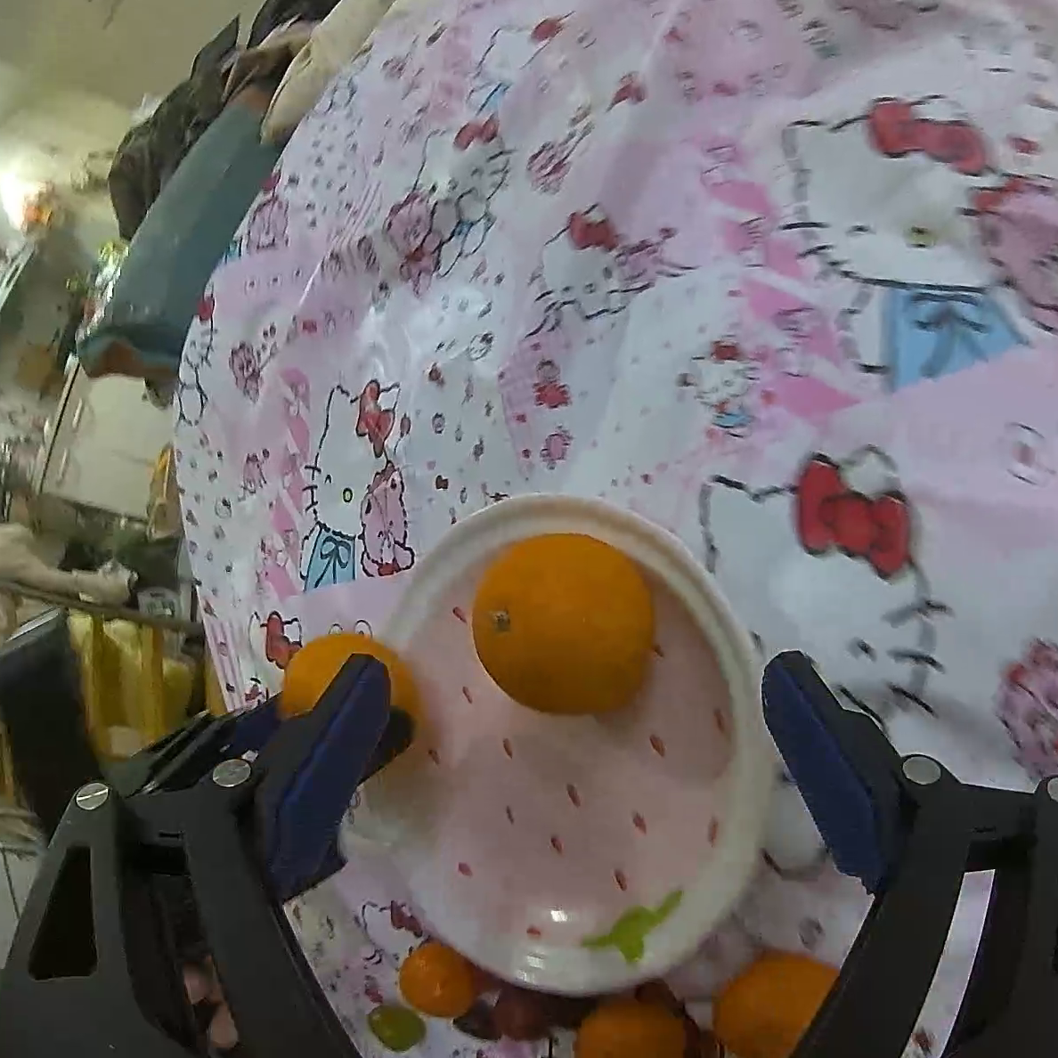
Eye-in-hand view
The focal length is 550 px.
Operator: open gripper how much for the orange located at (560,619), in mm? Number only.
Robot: 61
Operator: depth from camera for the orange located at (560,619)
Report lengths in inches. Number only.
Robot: 6.6
